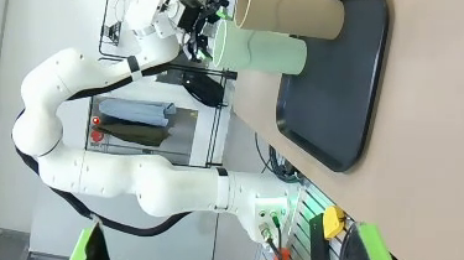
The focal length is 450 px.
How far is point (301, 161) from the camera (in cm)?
75.0
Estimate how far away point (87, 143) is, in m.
4.311
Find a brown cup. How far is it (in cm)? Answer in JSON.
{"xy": [271, 5], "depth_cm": 63.1}
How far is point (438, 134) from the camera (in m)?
0.429
